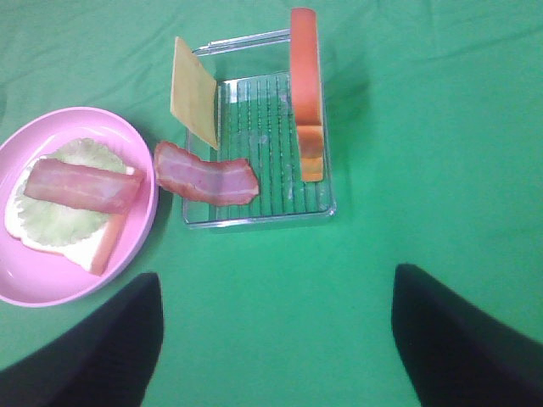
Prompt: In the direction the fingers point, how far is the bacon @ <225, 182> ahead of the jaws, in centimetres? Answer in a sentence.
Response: Counting only the direction the gripper points, the bacon @ <225, 182> is ahead of the jaw tips by 29.9 centimetres.

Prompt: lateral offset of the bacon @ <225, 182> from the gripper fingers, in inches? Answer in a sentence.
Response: The left/right gap between the gripper fingers and the bacon @ <225, 182> measures 1.6 inches left.

